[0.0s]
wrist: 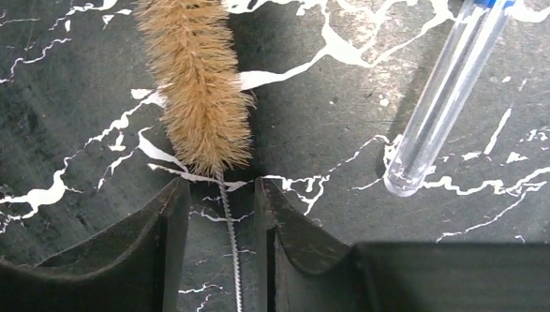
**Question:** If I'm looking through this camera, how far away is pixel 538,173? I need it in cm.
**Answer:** 15.3 cm

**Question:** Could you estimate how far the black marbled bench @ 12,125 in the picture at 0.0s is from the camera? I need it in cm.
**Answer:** 14.0 cm

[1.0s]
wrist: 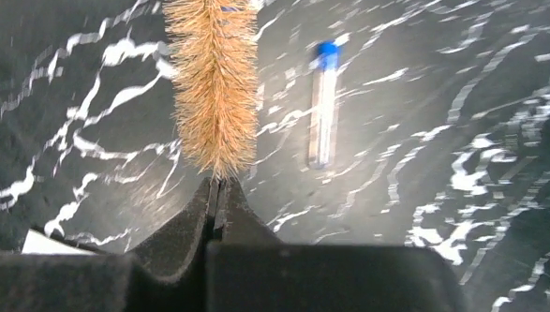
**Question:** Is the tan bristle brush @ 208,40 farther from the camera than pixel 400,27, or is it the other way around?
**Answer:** Pixel 400,27

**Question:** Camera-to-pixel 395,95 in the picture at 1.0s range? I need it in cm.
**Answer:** 28.5 cm

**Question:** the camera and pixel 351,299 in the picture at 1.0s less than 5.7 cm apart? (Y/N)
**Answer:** Y

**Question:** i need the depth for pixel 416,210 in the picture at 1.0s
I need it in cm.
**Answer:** 29.8 cm

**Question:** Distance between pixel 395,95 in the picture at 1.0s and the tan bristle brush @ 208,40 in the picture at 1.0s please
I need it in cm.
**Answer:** 20.5 cm

